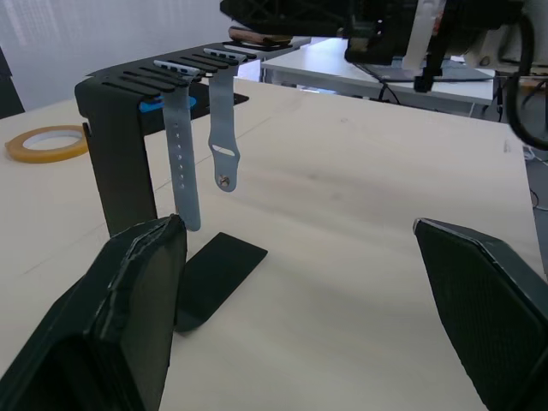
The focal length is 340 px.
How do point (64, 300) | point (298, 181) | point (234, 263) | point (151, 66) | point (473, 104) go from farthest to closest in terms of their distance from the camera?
point (473, 104)
point (298, 181)
point (234, 263)
point (151, 66)
point (64, 300)

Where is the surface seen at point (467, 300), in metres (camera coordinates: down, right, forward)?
(0.021, 0.044, 0.074)

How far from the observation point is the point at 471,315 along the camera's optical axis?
0.073m

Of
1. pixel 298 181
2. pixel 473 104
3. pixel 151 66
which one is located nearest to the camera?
pixel 151 66

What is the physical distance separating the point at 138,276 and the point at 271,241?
26.0 centimetres

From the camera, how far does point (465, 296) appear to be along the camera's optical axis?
75 mm

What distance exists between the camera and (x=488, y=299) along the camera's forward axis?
0.222 feet

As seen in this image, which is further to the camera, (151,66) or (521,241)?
(521,241)

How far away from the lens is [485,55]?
19.2cm

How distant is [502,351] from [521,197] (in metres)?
0.416

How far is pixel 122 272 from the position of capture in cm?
6.2

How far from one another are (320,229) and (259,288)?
0.317 feet

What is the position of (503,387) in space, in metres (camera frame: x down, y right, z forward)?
(0.035, 0.045, 0.064)

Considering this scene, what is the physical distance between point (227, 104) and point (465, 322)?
6.88 inches

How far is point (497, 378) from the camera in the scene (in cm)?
6.5

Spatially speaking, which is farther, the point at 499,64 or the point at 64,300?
the point at 499,64

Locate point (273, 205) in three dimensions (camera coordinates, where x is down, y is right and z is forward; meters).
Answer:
(0.000, 0.001, 0.368)

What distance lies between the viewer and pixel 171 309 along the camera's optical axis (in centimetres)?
8.0

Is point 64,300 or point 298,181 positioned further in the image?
point 298,181

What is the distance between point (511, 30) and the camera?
0.183m

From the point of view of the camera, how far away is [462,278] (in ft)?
0.249

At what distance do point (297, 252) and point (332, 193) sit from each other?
108 millimetres

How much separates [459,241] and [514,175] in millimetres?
458
